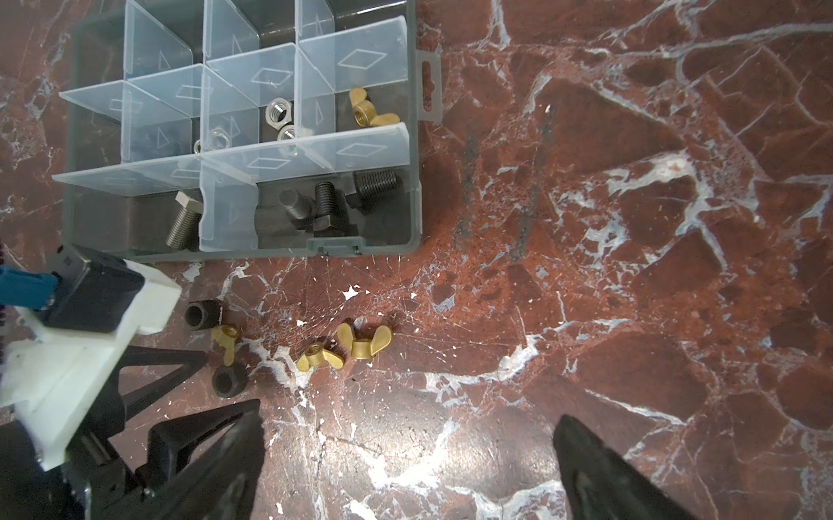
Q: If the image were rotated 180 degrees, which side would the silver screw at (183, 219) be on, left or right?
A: right
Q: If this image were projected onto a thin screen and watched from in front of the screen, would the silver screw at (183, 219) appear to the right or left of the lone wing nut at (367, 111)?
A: left
